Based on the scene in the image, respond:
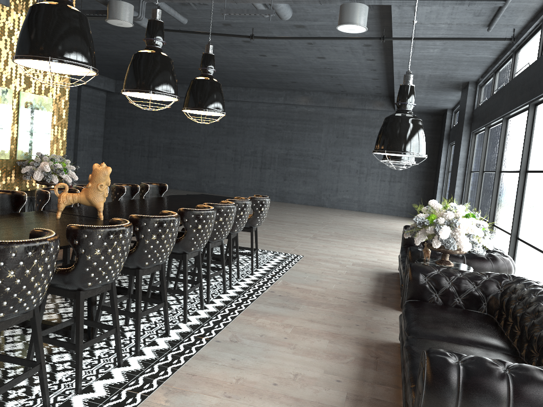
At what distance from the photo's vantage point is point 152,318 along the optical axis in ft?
14.8

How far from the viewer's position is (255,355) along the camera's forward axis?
389 cm

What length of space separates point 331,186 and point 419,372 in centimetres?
1570

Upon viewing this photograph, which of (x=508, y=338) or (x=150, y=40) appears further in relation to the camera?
(x=150, y=40)

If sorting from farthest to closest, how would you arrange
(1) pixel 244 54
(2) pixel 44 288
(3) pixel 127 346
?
1. (1) pixel 244 54
2. (3) pixel 127 346
3. (2) pixel 44 288

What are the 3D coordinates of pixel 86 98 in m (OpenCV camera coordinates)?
(-7.50, -4.05, 19.04)

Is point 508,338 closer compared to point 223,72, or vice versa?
point 508,338

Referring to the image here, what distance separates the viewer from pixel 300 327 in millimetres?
4644

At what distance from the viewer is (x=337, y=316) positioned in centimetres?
510

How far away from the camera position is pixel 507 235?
6.67 m

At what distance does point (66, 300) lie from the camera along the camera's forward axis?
472cm

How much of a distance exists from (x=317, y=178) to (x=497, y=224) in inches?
430

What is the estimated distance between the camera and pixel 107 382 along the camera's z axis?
320cm

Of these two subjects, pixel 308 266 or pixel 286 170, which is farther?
pixel 286 170

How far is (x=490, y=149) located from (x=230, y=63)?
8.05 metres

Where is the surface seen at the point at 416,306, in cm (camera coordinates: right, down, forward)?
(125, 93, 406)

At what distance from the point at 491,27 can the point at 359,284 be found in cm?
404

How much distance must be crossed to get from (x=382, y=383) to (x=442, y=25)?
540 cm

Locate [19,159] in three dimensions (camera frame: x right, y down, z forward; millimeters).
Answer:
(-4010, -630, 7494)

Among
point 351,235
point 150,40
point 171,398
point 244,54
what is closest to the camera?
point 171,398

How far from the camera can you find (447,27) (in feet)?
22.9

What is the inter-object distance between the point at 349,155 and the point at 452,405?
16.0 m

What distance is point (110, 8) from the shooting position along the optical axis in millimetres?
6373
